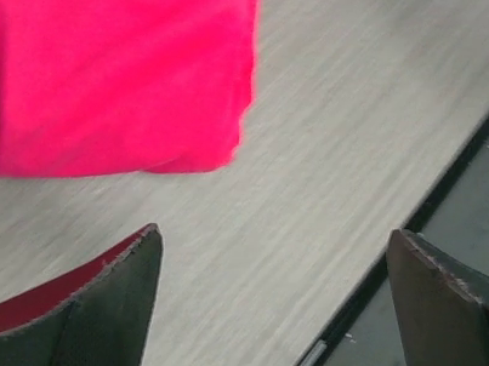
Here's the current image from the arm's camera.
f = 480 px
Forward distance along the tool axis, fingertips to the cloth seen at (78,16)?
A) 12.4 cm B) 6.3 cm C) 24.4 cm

A

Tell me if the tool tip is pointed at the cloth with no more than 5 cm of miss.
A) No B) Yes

A

